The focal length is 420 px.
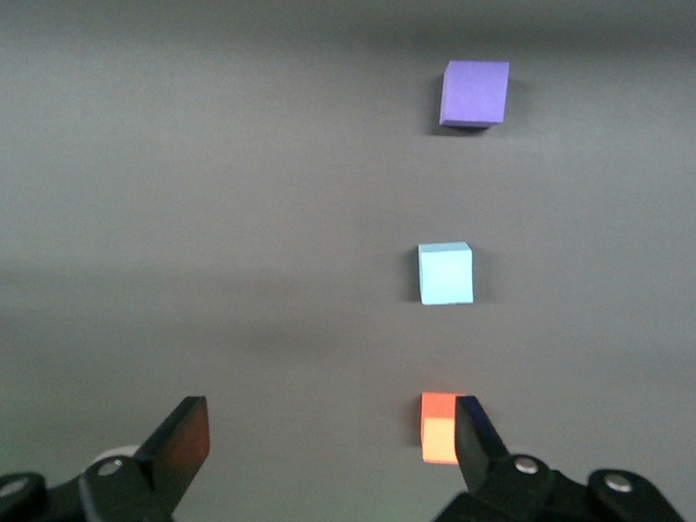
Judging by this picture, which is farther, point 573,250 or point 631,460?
point 631,460

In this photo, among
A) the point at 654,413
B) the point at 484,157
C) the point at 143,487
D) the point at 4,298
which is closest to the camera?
the point at 143,487

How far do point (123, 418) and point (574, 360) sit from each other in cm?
66.2

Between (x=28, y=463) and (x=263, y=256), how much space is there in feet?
1.782

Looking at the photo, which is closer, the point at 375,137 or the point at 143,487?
the point at 143,487

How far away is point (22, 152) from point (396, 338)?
22.59 inches

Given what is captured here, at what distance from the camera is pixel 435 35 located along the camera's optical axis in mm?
488

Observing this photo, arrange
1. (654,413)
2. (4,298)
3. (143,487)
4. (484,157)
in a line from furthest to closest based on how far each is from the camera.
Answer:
1. (4,298)
2. (654,413)
3. (484,157)
4. (143,487)

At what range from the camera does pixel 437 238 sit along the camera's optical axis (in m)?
0.536

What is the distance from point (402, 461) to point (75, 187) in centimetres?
60.2

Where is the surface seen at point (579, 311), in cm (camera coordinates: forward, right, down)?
(53.5, 29.2, 6.3)

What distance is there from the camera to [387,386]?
23.03 inches

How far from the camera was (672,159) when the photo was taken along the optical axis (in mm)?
486

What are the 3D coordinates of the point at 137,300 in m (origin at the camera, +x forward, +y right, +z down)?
(0.601, -0.306, 0.055)

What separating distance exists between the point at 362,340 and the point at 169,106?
0.399 metres

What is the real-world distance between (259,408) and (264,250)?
23.6 cm

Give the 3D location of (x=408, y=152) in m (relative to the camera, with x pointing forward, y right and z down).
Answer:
(0.518, 0.071, -0.135)

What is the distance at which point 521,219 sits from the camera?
1.704 feet

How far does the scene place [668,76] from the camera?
470 mm

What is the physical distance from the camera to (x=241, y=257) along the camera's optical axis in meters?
0.570

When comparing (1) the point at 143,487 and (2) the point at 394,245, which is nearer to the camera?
(1) the point at 143,487

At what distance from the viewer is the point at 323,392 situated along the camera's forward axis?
23.52 inches

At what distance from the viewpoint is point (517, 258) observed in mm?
530
